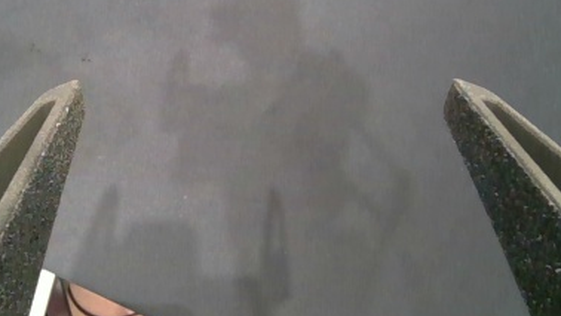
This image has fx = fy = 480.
**Checking: how far is the point at (163, 79) from my camera right now?
A) 72 millimetres
B) 617 millimetres
C) 302 millimetres
D) 148 millimetres**
C) 302 millimetres

**Give the depth of the point at (319, 2) relative to the camera.
A) 333 millimetres
B) 529 millimetres**
A) 333 millimetres

**Is distance camera to the point at (548, 193) smaller than 56 millimetres?
A) No
B) Yes**
A) No

**Give me the depth of the point at (389, 251).
A) 802 millimetres
B) 332 millimetres
C) 516 millimetres
D) 1247 millimetres**
B) 332 millimetres

**What is the direct line distance between the point at (163, 79) and the point at (389, 251)?
A) 337 millimetres
B) 185 millimetres**
B) 185 millimetres

